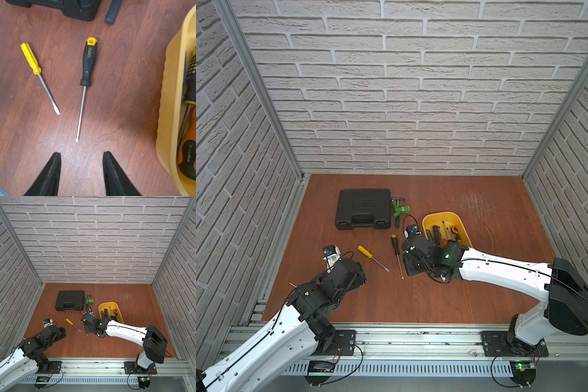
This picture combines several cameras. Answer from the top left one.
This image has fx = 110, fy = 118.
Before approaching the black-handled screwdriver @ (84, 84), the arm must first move 0.1in right and 0.5in up.
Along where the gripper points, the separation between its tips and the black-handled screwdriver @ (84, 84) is 5.3in.
